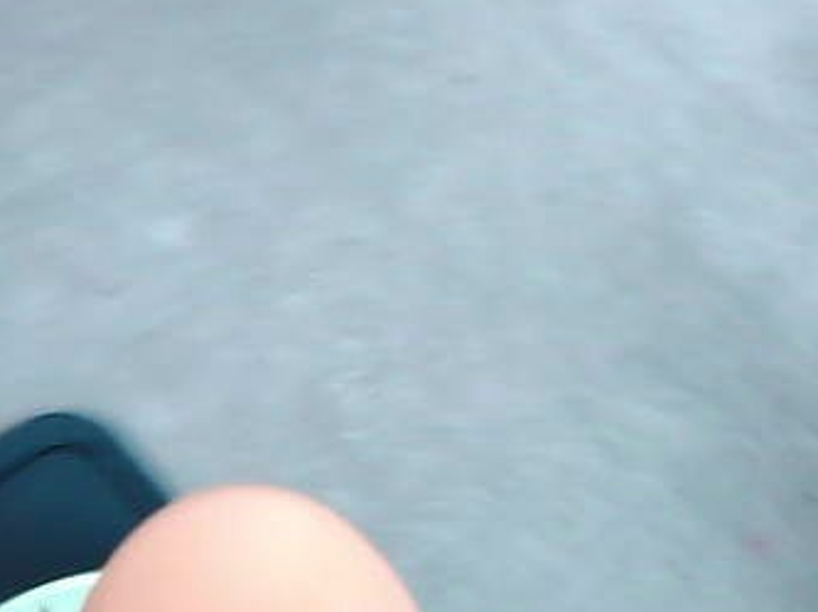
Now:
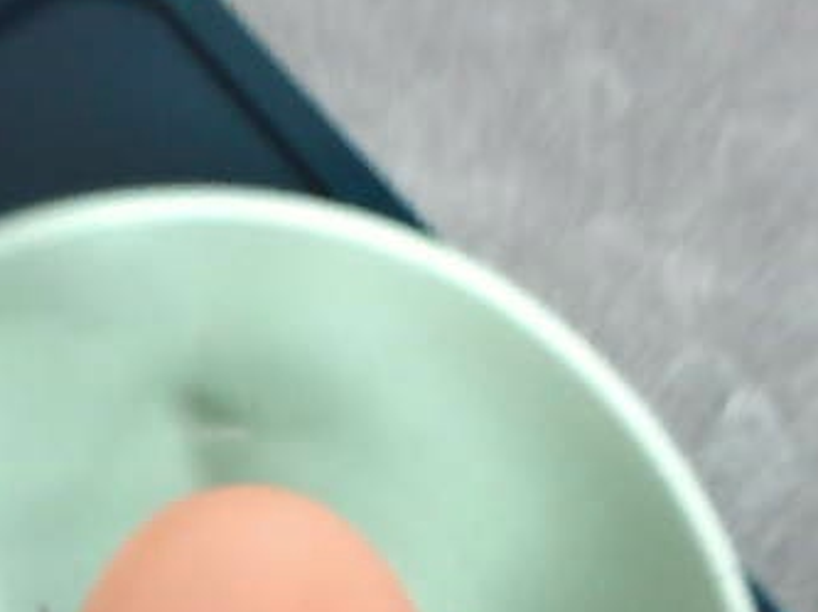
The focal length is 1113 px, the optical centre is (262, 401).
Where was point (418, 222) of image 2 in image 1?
hidden
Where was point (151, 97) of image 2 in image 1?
[95, 513]
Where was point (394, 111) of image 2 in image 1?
hidden
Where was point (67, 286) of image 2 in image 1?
out of view
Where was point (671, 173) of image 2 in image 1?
hidden
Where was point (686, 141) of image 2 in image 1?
[393, 537]
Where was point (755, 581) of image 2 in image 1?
out of view
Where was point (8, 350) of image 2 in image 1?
out of view
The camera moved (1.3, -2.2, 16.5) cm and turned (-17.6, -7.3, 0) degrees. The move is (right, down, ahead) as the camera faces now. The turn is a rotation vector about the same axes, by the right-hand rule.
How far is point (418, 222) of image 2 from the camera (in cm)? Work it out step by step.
Match in image 1: hidden, so can't triangulate
Depth by eye ≈ 20.9 cm
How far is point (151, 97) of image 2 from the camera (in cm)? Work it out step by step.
Match in image 1: (95, 513)
Lens distortion: small
With the camera's turn undone = (95, 513) rotated by (17.6, 7.3, 0) degrees = (238, 168)
Shift in x = 238 - 151 = 87 px
Pixels from centre = 238 - 262 = -24 px
Depth = (focal length * move right - pixels from centre * move ahead) / shift = (1113 * 1.3 - (-24) * 16.5) / 87 = (1446.9 - (-396)) / 87 = 1842.9 / 87 = 21.2 cm
